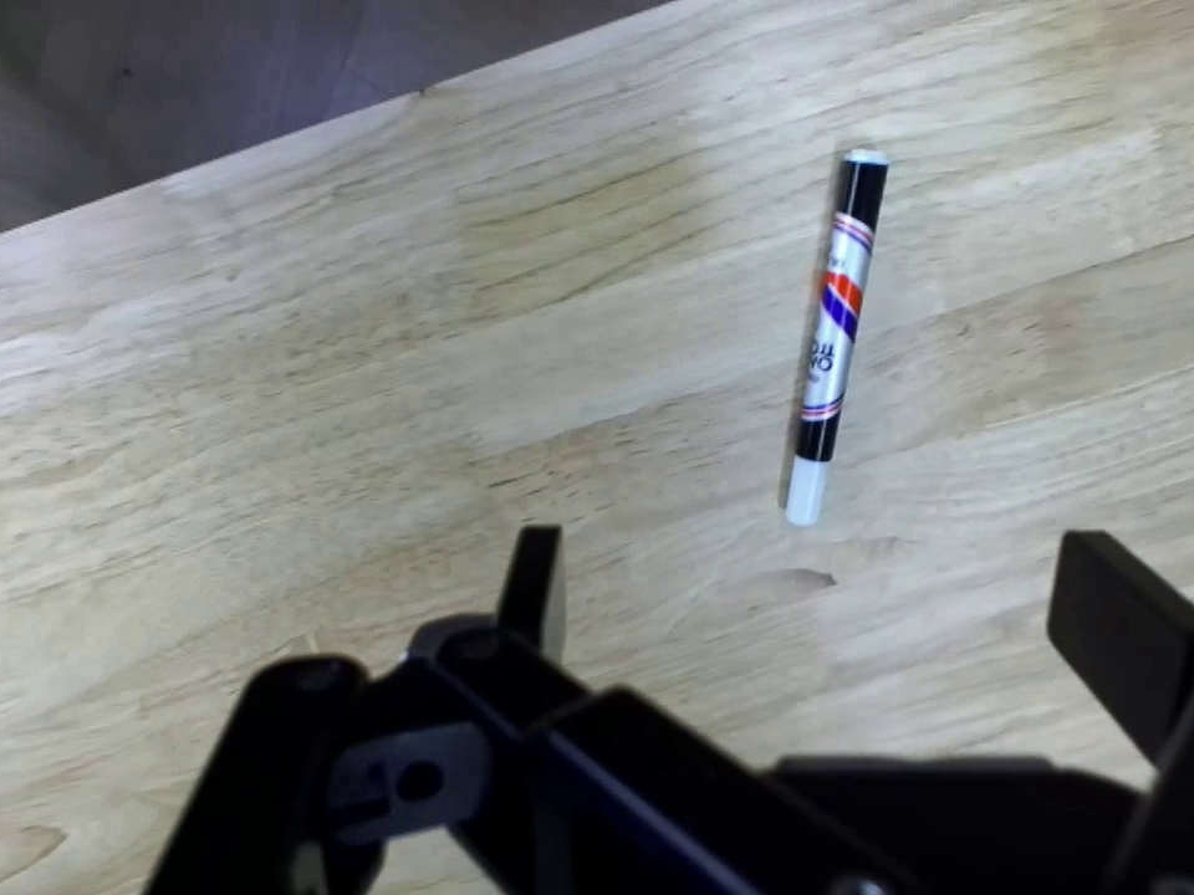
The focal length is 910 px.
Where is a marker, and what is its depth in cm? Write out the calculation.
Location: (832, 335)
Opposite edges: (796, 525), (867, 150)
Apparent span = √((867 - 796)² + (525 - 150)²) = 382 px
Actual span ≈ 14.8 cm
Depth = focal length × actual span / apparent span = 910 × 14.8 / 382 = 35.3 cm
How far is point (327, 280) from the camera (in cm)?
34.9
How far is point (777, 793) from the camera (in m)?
0.081
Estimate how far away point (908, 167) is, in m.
0.342
